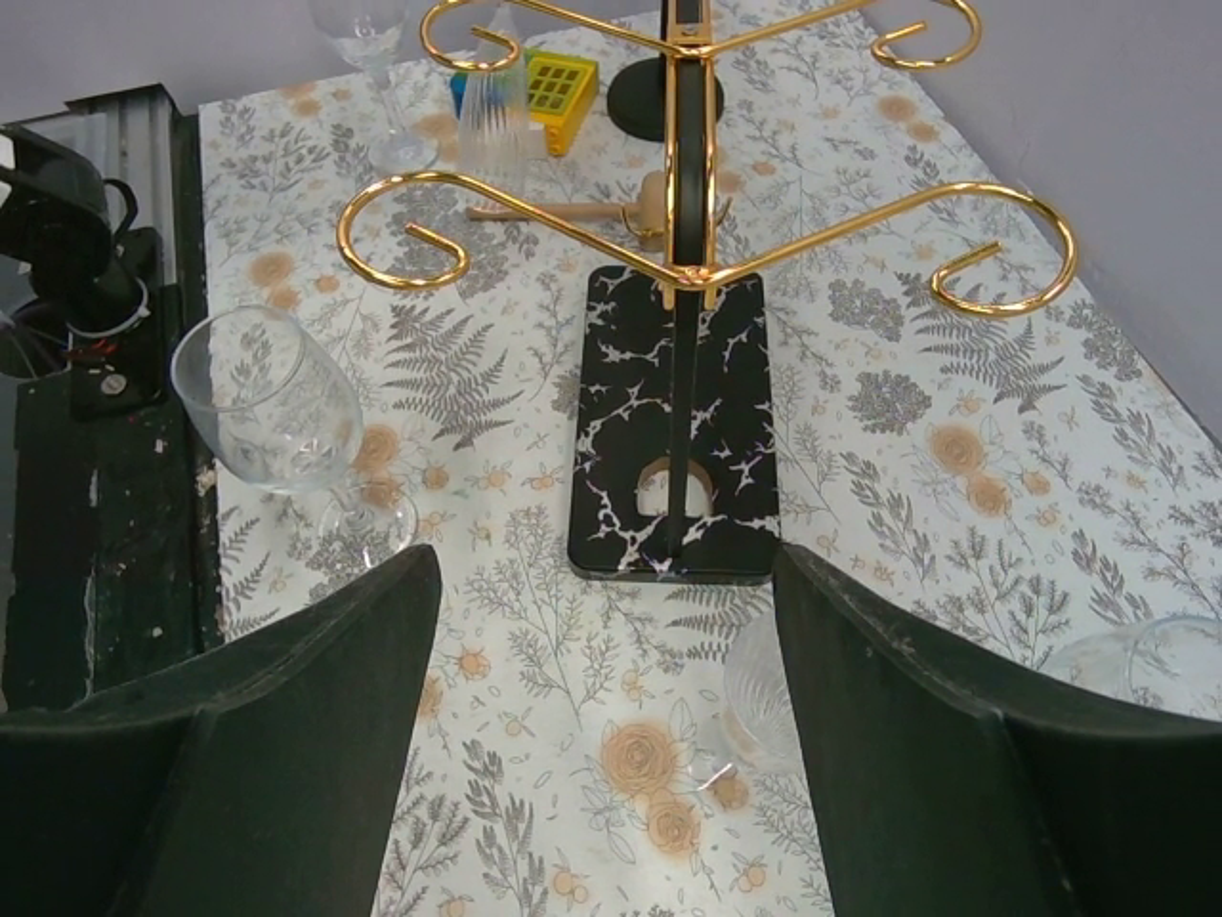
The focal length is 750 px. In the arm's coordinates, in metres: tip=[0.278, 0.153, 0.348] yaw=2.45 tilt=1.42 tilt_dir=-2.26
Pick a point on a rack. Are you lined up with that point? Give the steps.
Rack: at (739, 533)
Going straight down, the gripper lands at: (613, 796)
Offset right in the picture ~ 0.082 m
Offset up in the picture ~ 0.156 m
Picture right, in the arm's axes = (cos(yaw), sin(yaw)) = (cos(2.45), sin(2.45)) = (-0.770, 0.638)
Picture up, in the arm's axes = (-sin(yaw), cos(yaw)) = (-0.638, -0.770)
Move = offset right * picture right + offset up * picture up = 0.082 * (-0.770, 0.638) + 0.156 * (-0.638, -0.770) = (-0.163, -0.068) m
Target = tip + move = (0.278, 0.153) + (-0.163, -0.068) = (0.115, 0.085) m
Length of the move = sqrt((-0.163)**2 + (-0.068)**2) = 0.177 m
Lined up (within 0.02 m)? 0.177 >= 0.02, so no
